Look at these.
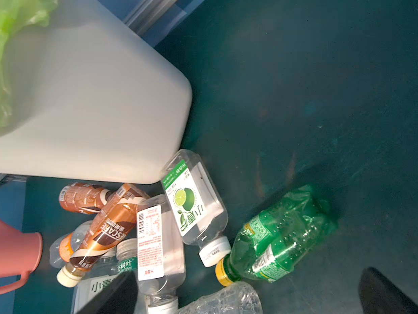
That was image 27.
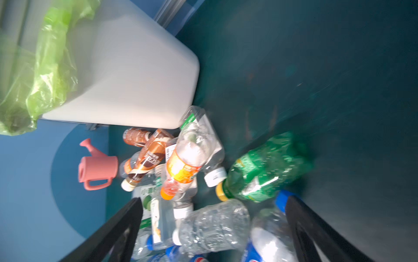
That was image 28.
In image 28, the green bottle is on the right.
